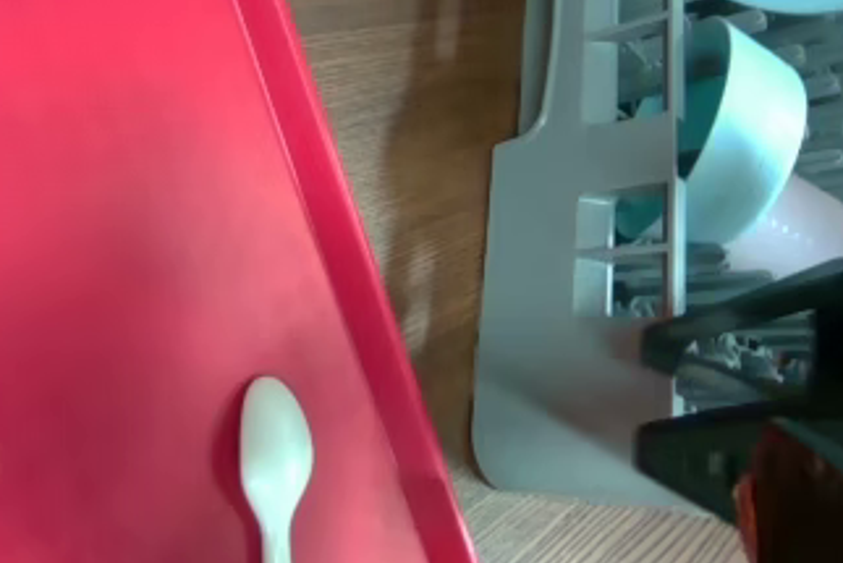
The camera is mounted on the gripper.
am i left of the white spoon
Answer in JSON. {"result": false}
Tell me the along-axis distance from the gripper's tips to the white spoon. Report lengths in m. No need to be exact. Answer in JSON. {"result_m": 0.17}
